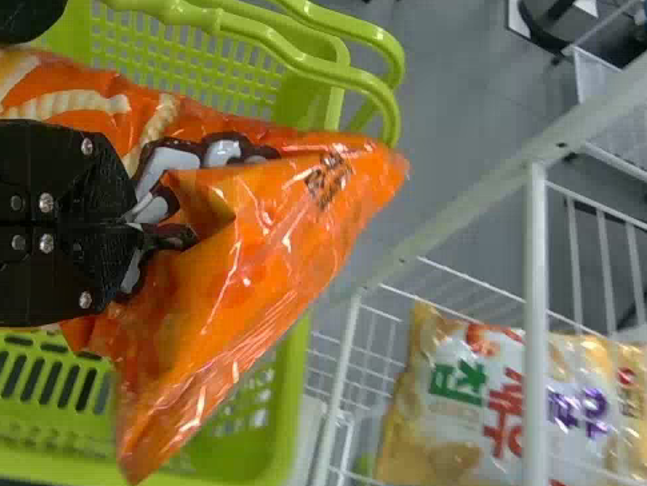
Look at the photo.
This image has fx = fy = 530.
- Does the gap between the lens and the spot at pixel [212, 199] exceed 0.3 meters? Answer yes or no.
- No
- What is the distance between the spot at pixel [2, 164] and the glossy orange plastic snack bag at [282, 257], measured point to point in m?
- ~0.095 meters
- Distance of the glossy orange plastic snack bag at [282, 257] from the lens in m?
- ~0.189 meters
- Verify: the spot at pixel [2, 164] has smaller depth from the camera than the spot at pixel [115, 204]. Answer yes or no.
- Yes
- How far is the spot at pixel [212, 199] away from the spot at pixel [76, 20] in m?
- ~0.330 meters
- In terms of distance from the camera, does the spot at pixel [567, 79] exceed the spot at pixel [76, 20]? Answer yes or no.
- Yes
- How far into the scene is the spot at pixel [40, 306], counting from the camera in m?
- ~0.132 meters
